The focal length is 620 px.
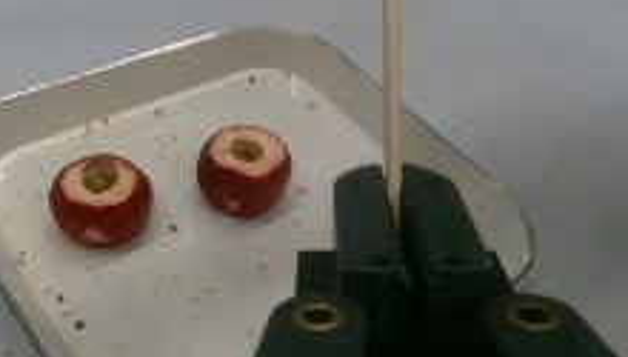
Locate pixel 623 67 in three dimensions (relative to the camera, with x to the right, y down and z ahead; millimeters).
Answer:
(166, -60, 328)

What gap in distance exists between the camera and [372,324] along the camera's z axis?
7.1cm

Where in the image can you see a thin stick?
(392, 12)

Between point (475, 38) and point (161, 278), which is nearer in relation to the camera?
point (161, 278)

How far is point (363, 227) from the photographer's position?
78mm

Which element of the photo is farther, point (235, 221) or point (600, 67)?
point (600, 67)

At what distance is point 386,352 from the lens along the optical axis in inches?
2.82

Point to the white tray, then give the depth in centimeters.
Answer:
(7, 127), 20.8 centimeters

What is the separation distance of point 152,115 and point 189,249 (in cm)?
6.5

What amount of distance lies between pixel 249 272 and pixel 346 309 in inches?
5.09

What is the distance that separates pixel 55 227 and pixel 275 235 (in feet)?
0.23

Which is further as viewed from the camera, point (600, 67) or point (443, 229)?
point (600, 67)

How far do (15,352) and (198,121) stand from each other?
105mm

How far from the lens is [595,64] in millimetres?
324

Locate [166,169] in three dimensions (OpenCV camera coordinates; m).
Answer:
(-0.051, -0.003, 0.217)

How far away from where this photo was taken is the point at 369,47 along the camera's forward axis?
0.30 meters

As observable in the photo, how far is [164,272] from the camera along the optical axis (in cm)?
18.8

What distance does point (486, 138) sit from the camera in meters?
0.27

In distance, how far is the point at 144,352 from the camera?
0.17m
